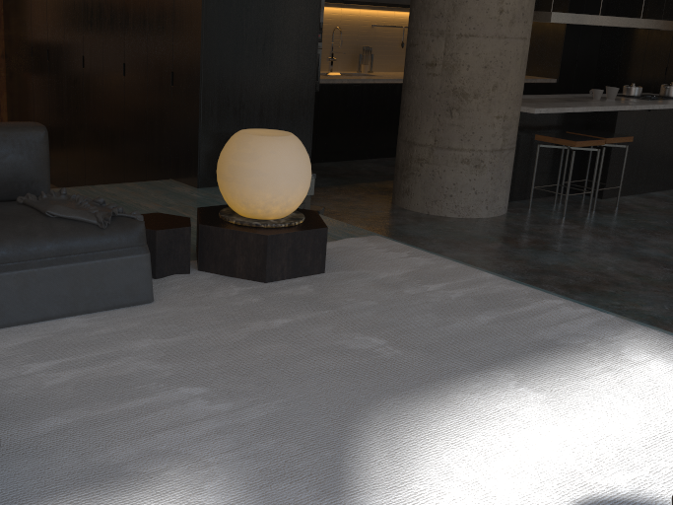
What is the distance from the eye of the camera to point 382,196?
8527 mm

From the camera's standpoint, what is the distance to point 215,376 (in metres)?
2.98

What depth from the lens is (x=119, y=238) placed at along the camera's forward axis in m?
3.50

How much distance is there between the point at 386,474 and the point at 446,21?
225 inches

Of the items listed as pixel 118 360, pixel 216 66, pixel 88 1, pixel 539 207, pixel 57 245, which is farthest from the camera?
pixel 539 207

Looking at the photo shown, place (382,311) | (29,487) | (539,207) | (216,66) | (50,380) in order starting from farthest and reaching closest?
1. (539,207)
2. (216,66)
3. (382,311)
4. (50,380)
5. (29,487)

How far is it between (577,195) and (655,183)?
1096 mm

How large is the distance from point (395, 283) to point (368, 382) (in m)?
1.21

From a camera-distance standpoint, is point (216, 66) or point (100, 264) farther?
point (216, 66)

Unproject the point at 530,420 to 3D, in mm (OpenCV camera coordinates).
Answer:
(626, 543, 2837)

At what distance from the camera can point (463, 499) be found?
2.33 metres

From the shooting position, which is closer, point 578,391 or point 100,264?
point 578,391

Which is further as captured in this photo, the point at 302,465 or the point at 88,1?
the point at 88,1

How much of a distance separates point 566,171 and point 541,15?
152 cm

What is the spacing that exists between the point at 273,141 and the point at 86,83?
3719mm

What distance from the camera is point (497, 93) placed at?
7.62m

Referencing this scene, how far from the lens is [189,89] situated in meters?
5.99

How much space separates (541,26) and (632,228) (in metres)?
5.73

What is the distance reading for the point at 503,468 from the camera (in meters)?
2.52

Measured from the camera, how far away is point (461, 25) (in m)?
7.45

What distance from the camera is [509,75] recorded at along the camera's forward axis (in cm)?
765

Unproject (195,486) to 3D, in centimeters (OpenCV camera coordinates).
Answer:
(-37, 62, 228)

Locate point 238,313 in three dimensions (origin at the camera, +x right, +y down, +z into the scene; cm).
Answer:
(-41, 25, 362)
